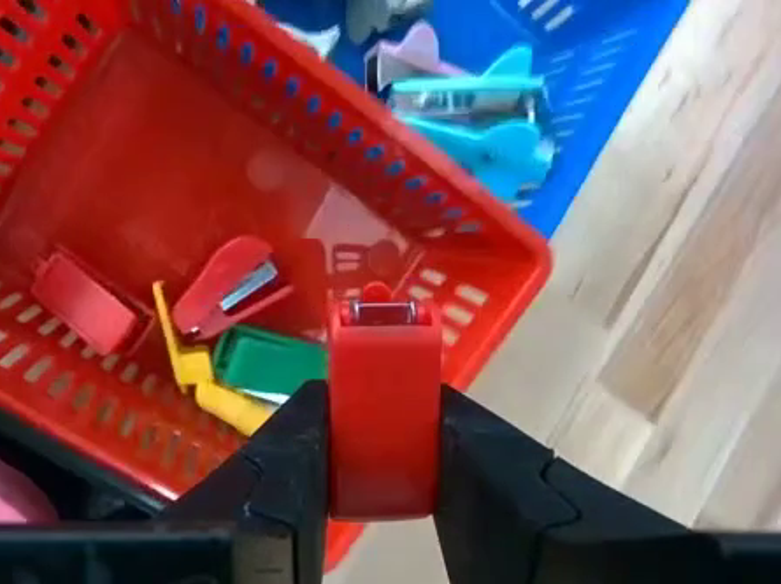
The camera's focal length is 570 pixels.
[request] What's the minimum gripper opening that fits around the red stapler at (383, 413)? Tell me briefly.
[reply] A grasp on the red stapler at (383, 413) requires a jaw opening of about 1.7 centimetres.
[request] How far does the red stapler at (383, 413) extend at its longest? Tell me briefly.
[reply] Measured along its longest side, the red stapler at (383, 413) is about 3.5 centimetres.
